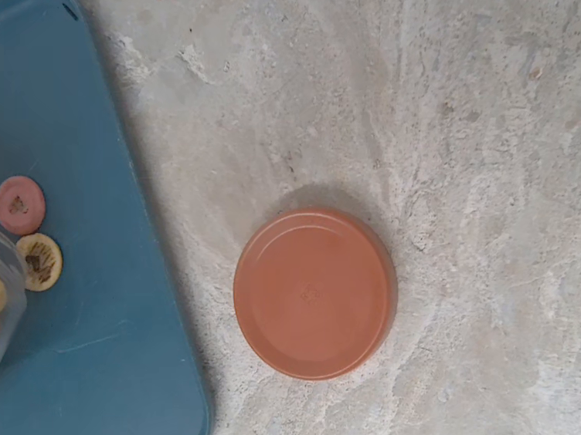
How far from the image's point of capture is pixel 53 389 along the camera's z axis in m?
0.318

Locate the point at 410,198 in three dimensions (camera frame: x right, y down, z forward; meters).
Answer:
(0.063, -0.007, 0.264)

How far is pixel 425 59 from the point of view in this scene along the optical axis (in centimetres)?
26.6

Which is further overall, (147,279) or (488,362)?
(147,279)

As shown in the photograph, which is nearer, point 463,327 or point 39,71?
point 463,327

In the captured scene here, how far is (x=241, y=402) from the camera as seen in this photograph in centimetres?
28.7

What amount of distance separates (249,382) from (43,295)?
133 millimetres

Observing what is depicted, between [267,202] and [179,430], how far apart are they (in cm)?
13.1

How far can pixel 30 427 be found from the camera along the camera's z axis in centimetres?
32.2

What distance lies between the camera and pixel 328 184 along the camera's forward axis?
10.93 inches

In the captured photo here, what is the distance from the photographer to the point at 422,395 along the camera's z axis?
0.257 m

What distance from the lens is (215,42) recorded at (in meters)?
0.300

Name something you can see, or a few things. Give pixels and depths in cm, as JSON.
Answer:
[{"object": "lid", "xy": [314, 291], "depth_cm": 26.2}, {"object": "tray", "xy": [83, 375], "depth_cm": 31.2}, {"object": "counter", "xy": [515, 360], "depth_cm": 24.4}]

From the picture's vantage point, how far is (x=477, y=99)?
25.7cm

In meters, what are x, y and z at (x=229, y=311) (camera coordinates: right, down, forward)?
(-0.032, 0.051, 0.291)

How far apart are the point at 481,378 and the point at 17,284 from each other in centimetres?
25.0

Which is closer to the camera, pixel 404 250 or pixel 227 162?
pixel 404 250

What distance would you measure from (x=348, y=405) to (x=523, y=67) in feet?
0.599
